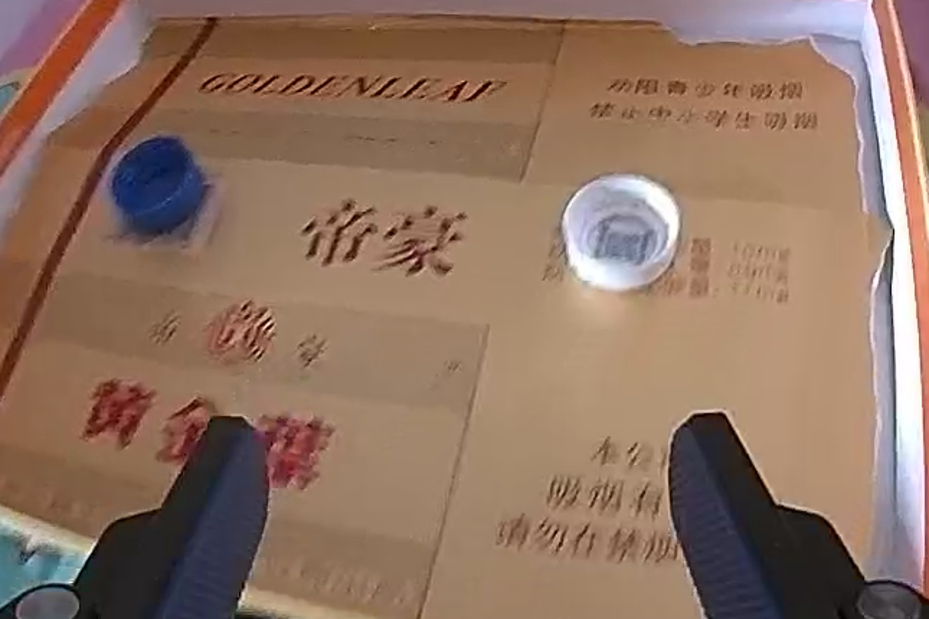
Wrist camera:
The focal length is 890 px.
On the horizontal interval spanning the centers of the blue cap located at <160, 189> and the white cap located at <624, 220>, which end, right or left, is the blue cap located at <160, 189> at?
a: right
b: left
b

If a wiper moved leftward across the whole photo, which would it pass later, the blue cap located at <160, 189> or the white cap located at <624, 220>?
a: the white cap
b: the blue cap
b

